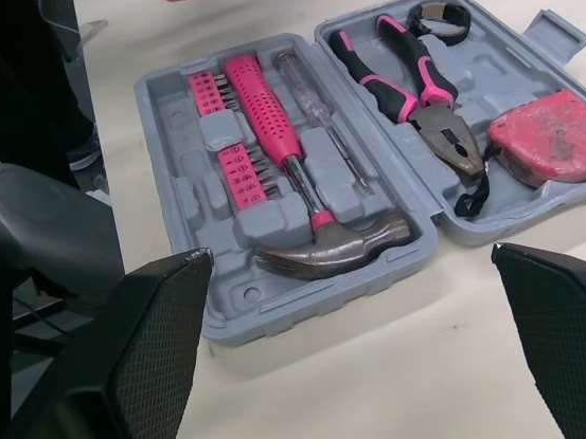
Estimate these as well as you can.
Between the spot at pixel 108,112 and the pink-and-black pliers @ 428,75, the greater distance from the camera belongs to the spot at pixel 108,112.
The camera sees the pink-handled hammer @ 259,97 at a depth of 0.265 metres.
Ranking the spot at pixel 31,248 and the spot at pixel 260,332 by depth, the farther comes out as the spot at pixel 31,248.
Relative to the camera, the spot at pixel 520,119 sits at a depth of 0.227 metres.
